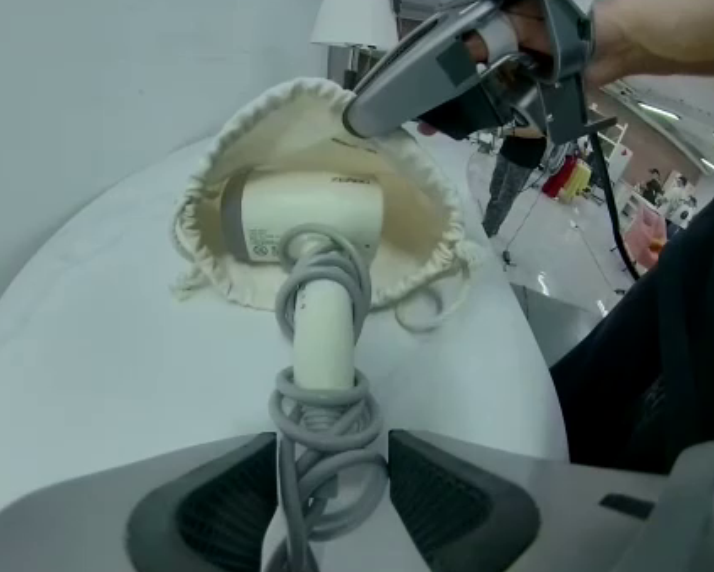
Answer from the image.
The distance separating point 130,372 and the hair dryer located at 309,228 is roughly 6.1 inches.
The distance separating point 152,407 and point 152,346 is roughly 1.8 inches.
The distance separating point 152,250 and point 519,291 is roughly 68.1 inches.
